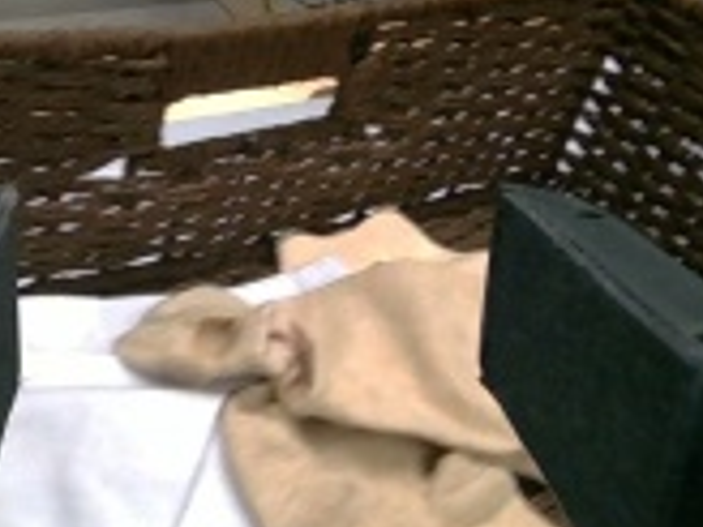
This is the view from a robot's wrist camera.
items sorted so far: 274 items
the depth at the point at <122, 486> (mm)? Digits only.
269
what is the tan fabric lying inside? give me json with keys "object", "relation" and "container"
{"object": "tan fabric", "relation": "in", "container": "woven basket"}
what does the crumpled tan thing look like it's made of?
it looks like it's made of soft fabric.
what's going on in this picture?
a dark gripper is reaching into a brown basket that holds some crumpled tan fabric and something flat and white.
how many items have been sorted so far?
274 items
